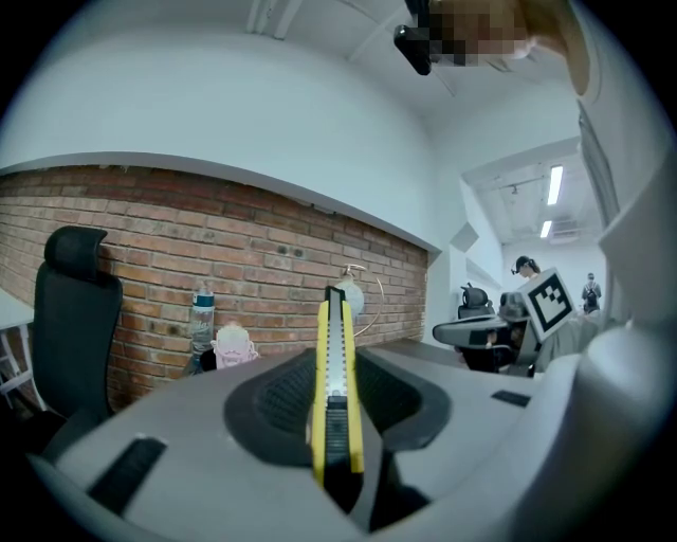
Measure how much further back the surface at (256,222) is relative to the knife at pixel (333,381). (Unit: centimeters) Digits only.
49.0
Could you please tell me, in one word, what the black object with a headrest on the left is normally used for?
Sitting
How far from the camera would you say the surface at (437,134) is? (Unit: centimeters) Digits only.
120.6
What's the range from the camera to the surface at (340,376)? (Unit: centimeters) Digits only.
9.1
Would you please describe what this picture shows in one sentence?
A fisheye view from a gripper shows a yellow and black utility knife held upright between its dark fingers, with a brick wall, a chair and a bottle behind it and people in the background on the right.
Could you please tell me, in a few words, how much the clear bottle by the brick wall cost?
Sorry, the photo can't show that.
